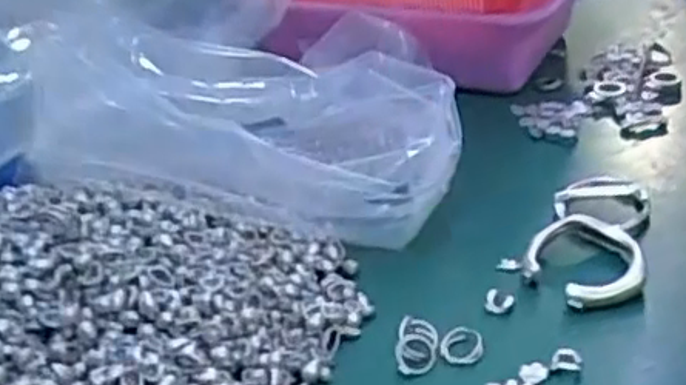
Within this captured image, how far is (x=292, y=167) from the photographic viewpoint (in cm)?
53.6

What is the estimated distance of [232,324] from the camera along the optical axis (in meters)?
0.459

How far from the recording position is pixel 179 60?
531 mm

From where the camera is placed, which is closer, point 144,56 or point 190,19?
point 144,56

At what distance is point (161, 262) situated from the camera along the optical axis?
482 mm

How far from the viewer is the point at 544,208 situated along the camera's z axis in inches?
22.10

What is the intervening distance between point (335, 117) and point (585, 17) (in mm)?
317

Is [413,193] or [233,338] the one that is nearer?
[233,338]

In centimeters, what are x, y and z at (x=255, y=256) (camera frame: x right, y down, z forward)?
(-4.9, 3.6, 50.7)

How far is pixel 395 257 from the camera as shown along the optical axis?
537mm

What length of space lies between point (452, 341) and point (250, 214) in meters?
0.151

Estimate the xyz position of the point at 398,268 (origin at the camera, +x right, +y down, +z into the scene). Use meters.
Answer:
(0.033, 0.045, 0.528)

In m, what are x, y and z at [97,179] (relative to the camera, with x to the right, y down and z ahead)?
(-0.140, -0.008, 0.528)

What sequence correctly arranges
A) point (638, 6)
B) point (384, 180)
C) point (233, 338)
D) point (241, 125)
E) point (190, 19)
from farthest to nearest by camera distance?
1. point (638, 6)
2. point (190, 19)
3. point (241, 125)
4. point (384, 180)
5. point (233, 338)

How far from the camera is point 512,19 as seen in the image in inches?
25.22

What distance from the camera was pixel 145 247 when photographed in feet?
1.604

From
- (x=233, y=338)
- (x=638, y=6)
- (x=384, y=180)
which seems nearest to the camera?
(x=233, y=338)

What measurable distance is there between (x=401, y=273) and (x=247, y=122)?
0.457 feet

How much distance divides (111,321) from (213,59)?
0.169m

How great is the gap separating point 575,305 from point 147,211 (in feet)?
0.805

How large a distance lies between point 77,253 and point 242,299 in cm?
8.8

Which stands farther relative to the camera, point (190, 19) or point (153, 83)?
point (190, 19)

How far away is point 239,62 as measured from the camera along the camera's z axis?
542 mm
